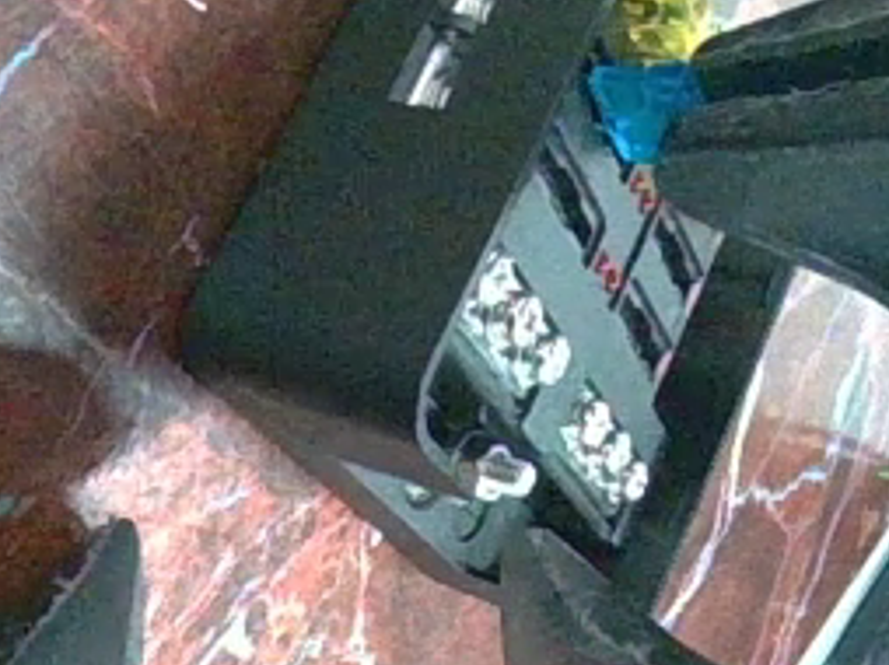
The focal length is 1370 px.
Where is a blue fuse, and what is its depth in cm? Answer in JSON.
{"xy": [638, 96], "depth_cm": 16.1}
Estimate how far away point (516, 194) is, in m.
0.138
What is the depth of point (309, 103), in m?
0.155
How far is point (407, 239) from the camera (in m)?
0.140
